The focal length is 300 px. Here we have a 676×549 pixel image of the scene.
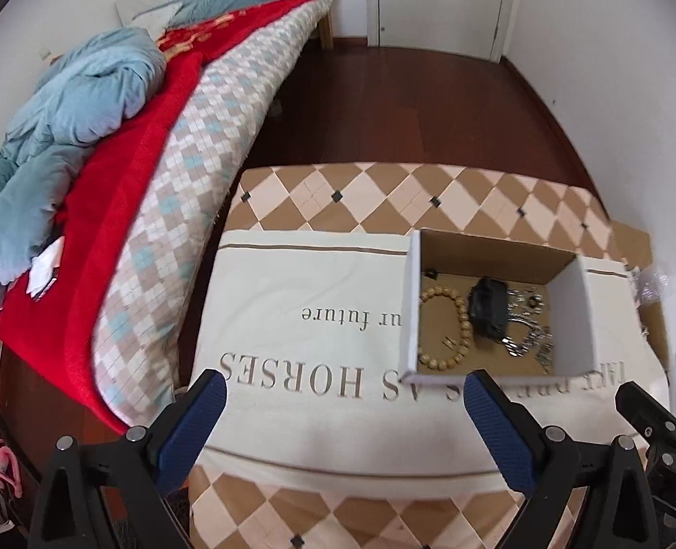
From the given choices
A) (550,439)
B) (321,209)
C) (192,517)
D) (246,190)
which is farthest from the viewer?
(246,190)

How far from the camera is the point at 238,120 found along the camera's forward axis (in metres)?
0.478

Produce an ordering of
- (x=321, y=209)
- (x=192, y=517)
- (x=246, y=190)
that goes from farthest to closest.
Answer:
1. (x=246, y=190)
2. (x=321, y=209)
3. (x=192, y=517)

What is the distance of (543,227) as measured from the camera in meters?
0.314

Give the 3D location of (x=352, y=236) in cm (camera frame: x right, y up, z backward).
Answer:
(1.6, 4.2, -32.5)

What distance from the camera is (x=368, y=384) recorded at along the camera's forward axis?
10.02 inches

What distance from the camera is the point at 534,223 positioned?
1.043 ft

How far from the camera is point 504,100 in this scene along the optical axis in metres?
1.198

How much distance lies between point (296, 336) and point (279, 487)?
5.90 inches

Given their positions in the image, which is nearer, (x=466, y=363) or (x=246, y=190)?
(x=466, y=363)

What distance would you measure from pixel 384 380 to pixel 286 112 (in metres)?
1.285

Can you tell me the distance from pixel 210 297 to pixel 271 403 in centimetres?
13.6

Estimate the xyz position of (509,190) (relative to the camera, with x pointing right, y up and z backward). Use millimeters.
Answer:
(234, 118, -343)

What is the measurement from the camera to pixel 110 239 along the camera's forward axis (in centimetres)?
30.3

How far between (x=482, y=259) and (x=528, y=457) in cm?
23.3

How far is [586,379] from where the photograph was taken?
0.740ft

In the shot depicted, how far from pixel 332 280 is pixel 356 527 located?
0.248m

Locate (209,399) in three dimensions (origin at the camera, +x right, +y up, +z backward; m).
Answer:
(-0.048, -0.046, -0.096)

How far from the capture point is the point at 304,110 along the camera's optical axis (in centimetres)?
118.1

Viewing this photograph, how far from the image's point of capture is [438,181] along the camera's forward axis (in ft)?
1.158

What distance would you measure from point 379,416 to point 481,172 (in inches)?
13.24

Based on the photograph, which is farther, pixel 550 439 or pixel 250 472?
pixel 250 472

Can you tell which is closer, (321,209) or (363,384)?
(363,384)
